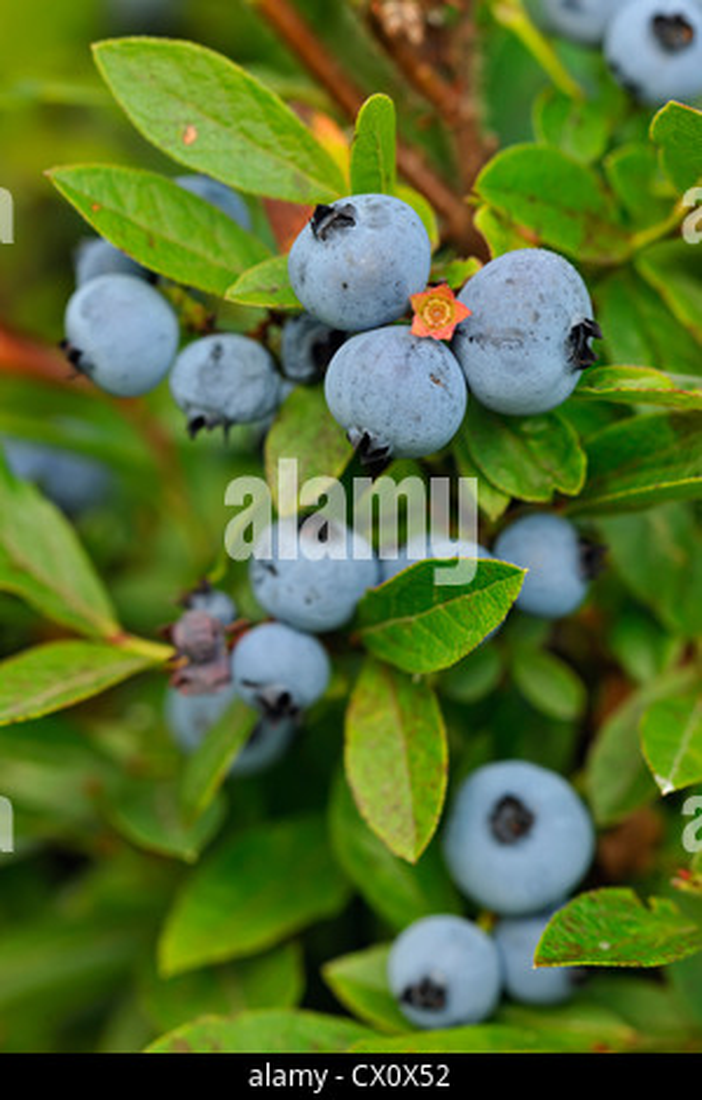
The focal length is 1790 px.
- real distance the green leaf seen at 218,120 to the cluster of blueberries seen at 506,881: 50 mm
- width of the green leaf seen at 218,120 in scene: 7 mm
- width of the cluster of blueberries seen at 506,881 in scene: 10 mm
- camera range to the blueberry seen at 525,333: 93 mm
